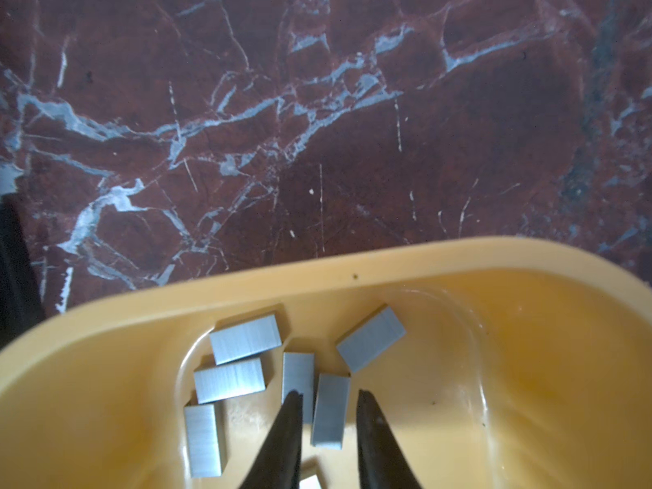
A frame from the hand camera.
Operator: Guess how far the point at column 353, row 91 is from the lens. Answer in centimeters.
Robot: 11.9
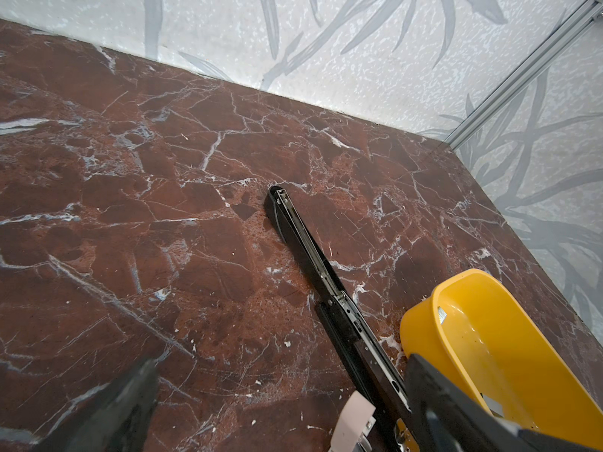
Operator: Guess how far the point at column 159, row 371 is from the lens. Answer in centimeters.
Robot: 18.7
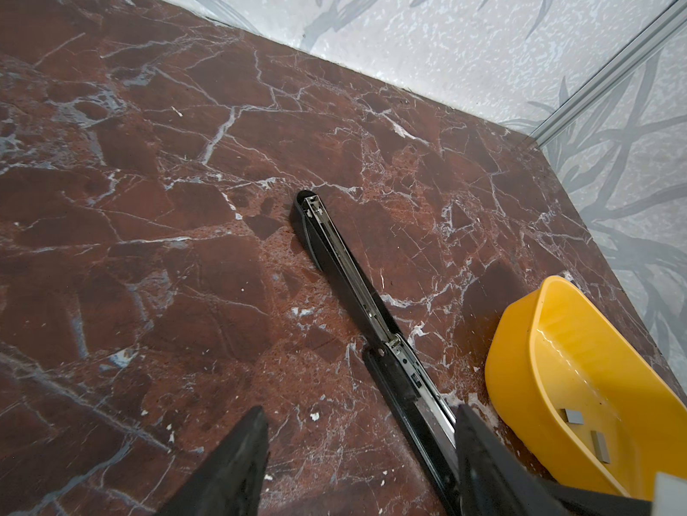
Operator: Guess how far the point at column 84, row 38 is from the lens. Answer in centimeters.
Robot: 26.6
